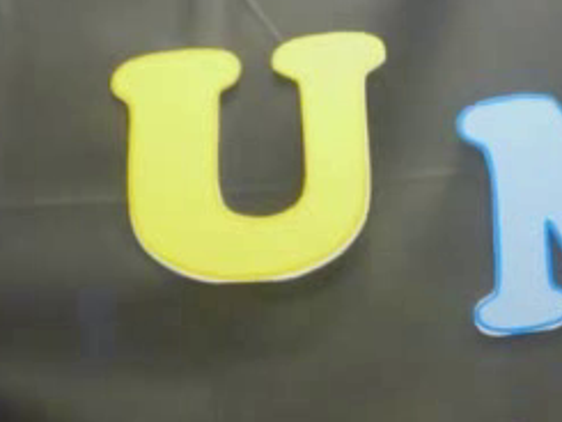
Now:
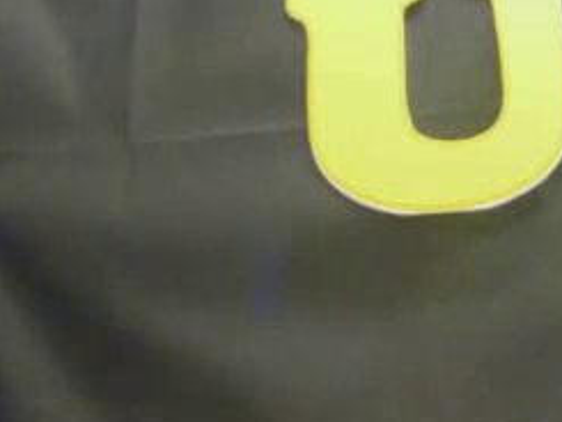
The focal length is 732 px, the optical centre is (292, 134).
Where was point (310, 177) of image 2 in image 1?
[129, 246]
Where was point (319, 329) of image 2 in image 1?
[137, 383]
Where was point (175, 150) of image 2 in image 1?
[4, 214]
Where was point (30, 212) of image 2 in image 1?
out of view
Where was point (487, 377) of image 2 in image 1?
out of view
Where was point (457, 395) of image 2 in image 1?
out of view
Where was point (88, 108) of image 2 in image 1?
out of view
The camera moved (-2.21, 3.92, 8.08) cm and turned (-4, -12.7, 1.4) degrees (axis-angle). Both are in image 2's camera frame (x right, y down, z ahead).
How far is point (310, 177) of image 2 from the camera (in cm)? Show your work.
In image 1: (129, 246)
Lens distortion: too large to triangulate
Depth by eye ≈ 87.1 cm
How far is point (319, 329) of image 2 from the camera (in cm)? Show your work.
In image 1: (137, 383)
Lens distortion: too large to triangulate
Depth by eye ≈ 83.0 cm
